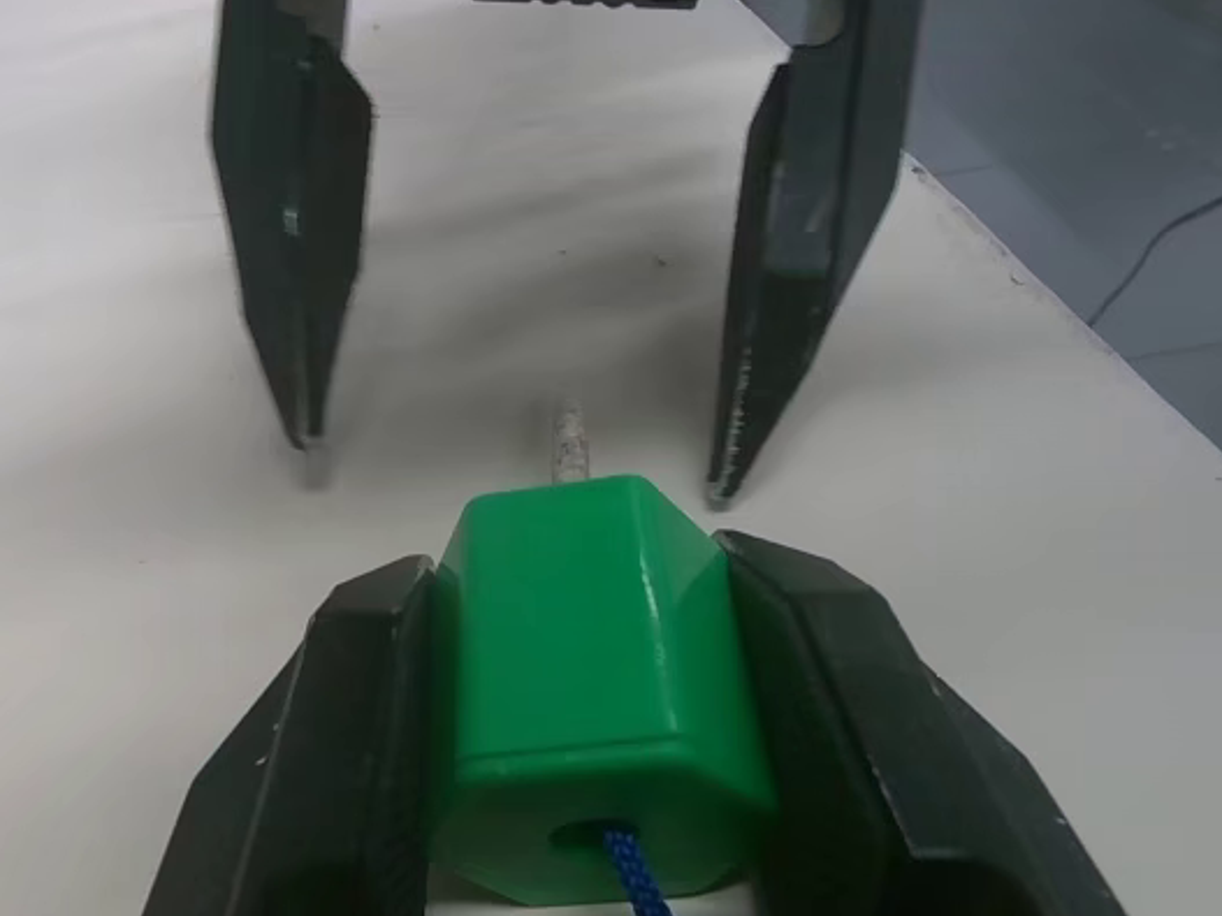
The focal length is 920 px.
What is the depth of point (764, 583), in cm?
8.2
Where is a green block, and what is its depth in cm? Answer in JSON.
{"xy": [599, 675], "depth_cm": 7.3}
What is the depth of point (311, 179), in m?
0.113
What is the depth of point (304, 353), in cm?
11.7
